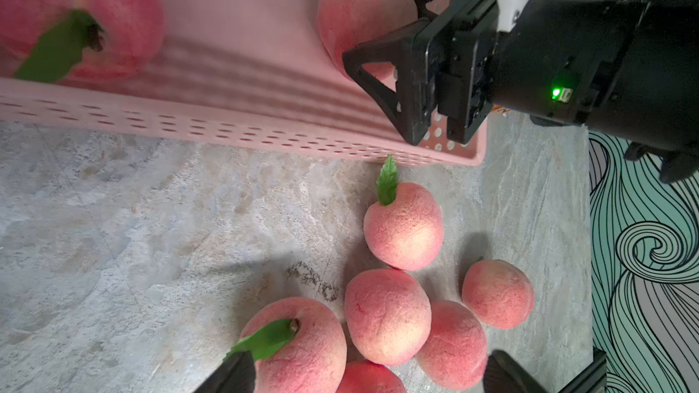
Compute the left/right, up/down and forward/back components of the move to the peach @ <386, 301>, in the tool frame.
1.6 cm right; 7.6 cm down; 10.2 cm forward

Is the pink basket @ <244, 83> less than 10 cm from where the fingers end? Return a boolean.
false

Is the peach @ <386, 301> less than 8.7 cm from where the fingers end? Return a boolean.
false

